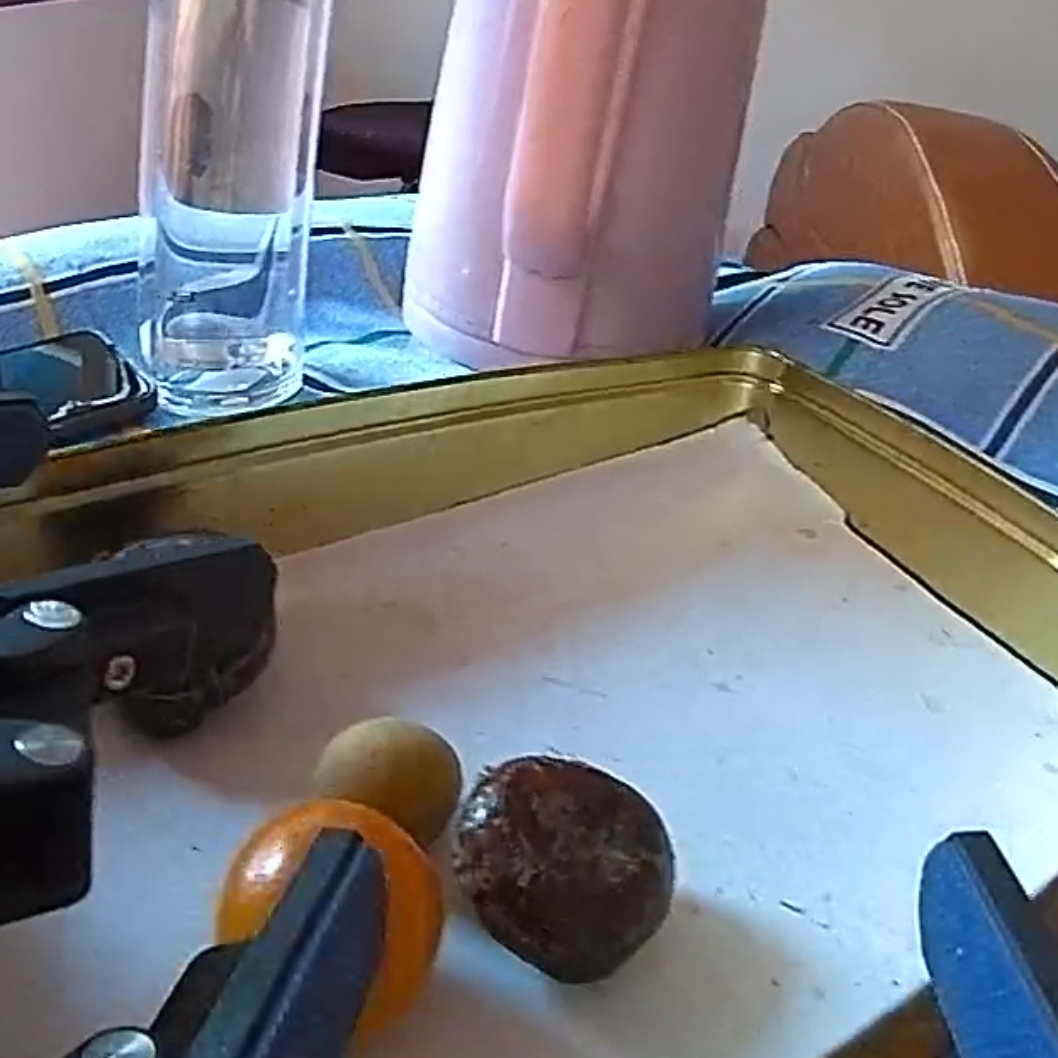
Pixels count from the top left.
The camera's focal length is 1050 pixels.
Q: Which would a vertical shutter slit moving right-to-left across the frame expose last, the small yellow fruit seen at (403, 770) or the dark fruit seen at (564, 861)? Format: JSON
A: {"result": "the small yellow fruit"}
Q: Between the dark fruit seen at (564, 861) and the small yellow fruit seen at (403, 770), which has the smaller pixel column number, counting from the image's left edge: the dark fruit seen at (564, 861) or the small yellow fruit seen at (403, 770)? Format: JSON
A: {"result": "the small yellow fruit"}
